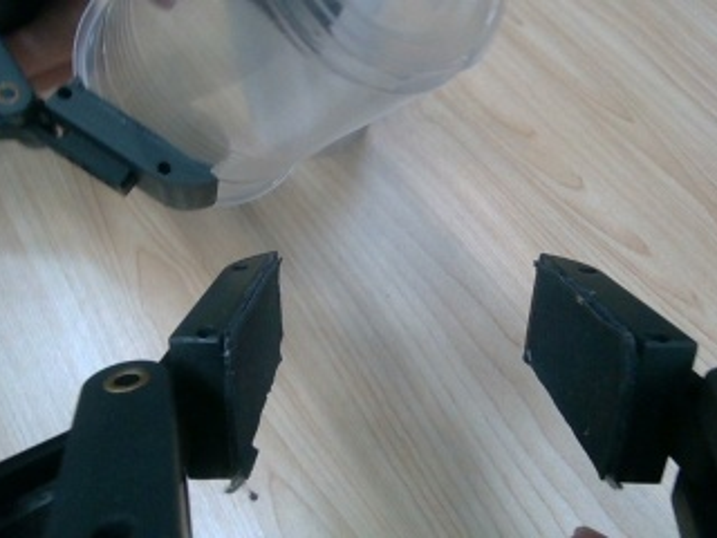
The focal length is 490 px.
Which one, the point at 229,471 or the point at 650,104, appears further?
the point at 650,104

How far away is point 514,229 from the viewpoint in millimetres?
263

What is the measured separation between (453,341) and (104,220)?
7.41 inches

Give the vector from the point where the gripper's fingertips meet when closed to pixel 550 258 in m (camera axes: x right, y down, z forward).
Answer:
(0.031, -0.009, -0.012)

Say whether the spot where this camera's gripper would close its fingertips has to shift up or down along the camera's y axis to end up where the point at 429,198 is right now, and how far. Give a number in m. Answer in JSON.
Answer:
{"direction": "up", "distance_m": 0.045}

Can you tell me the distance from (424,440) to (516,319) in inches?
2.98

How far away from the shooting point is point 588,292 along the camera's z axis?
84 millimetres

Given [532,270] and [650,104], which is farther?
[650,104]

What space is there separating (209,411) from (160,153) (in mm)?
68

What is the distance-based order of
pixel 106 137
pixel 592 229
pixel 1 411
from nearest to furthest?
pixel 106 137 → pixel 1 411 → pixel 592 229

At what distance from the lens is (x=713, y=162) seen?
11.43 inches

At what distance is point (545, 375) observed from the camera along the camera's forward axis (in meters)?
0.097

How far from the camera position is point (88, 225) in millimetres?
249

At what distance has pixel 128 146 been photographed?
0.111m

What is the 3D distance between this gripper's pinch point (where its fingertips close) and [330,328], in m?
0.127

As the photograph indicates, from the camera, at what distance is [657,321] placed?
0.074 metres

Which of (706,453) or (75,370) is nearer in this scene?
(706,453)

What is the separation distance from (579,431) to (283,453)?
0.155 m

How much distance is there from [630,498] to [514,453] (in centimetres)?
5.3

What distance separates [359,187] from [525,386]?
5.24 inches

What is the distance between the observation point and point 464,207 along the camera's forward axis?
0.267m

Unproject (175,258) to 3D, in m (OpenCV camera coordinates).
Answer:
(-0.092, -0.005, 0.245)

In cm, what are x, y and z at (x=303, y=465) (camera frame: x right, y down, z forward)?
(-2.4, 8.5, 21.1)

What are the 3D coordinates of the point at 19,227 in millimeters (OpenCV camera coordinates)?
(-173, -21, 246)

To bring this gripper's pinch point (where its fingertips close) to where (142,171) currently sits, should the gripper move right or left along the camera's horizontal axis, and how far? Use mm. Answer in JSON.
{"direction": "left", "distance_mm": 59}

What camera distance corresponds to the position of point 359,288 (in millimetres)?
245

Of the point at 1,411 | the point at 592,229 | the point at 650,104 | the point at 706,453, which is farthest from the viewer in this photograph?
the point at 650,104
